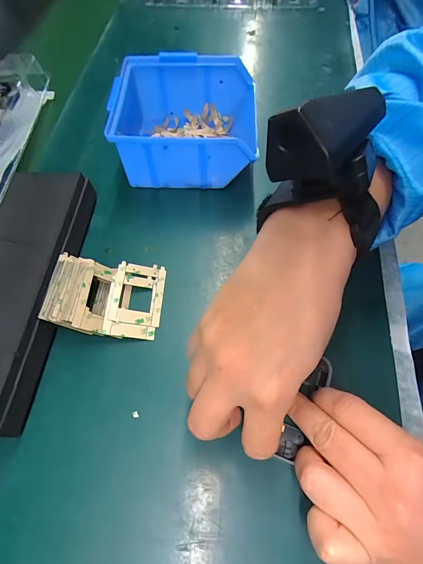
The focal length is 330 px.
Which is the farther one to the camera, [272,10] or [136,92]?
[272,10]

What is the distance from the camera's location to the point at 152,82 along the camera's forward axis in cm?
33.7

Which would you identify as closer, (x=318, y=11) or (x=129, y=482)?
(x=129, y=482)

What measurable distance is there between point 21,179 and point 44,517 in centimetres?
25.7

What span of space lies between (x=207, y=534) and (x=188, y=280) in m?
0.176

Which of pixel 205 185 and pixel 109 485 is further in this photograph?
pixel 205 185

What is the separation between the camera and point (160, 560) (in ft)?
0.639

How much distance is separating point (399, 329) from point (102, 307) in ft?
0.775

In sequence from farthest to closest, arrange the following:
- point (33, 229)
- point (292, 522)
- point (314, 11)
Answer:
point (314, 11)
point (33, 229)
point (292, 522)

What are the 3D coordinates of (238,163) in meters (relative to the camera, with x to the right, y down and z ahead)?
(0.024, -0.106, 0.294)

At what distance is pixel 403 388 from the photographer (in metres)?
0.237

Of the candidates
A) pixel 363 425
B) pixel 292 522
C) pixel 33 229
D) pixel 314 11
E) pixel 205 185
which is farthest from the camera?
pixel 314 11

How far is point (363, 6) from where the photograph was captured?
0.719m

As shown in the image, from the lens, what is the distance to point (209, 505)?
0.207 meters

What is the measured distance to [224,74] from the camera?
0.331 meters

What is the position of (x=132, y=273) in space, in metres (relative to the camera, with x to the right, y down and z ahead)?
(-0.066, -0.007, 0.274)

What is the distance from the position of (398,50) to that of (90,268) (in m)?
0.257

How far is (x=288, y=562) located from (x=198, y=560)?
54 millimetres

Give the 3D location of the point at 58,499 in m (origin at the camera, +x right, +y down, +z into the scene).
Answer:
(-0.096, 0.137, 0.207)

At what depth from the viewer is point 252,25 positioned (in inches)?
18.85

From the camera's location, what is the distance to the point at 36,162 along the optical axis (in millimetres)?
329

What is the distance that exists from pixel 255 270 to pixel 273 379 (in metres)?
0.057

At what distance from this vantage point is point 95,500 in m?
0.207
